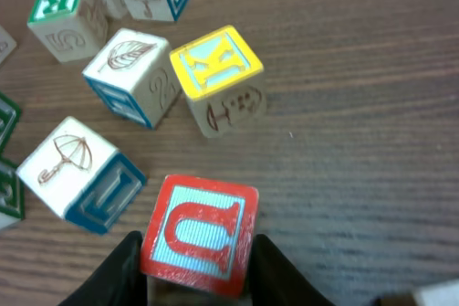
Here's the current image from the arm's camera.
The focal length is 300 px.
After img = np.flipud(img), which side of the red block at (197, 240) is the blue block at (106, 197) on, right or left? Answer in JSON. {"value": "left"}
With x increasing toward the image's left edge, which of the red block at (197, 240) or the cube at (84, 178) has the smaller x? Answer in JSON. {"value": "the red block"}
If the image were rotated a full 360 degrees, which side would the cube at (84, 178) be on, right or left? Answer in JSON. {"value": "left"}
